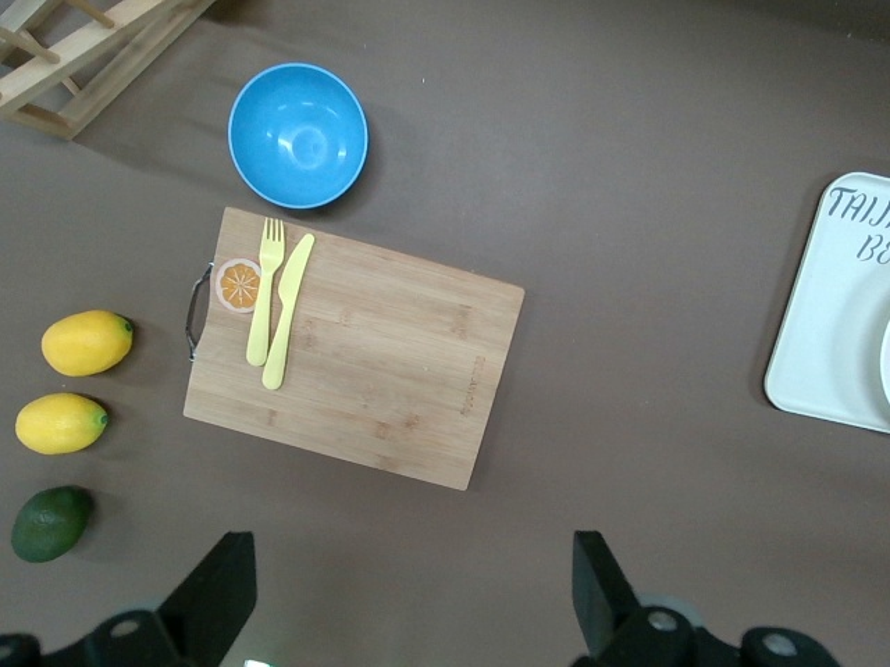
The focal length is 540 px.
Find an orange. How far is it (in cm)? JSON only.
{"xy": [239, 274], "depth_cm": 57.1}
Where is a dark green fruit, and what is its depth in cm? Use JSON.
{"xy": [50, 521], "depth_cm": 57.7}
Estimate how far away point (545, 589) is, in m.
0.640
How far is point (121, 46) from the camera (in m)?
0.546
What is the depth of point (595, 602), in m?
0.124
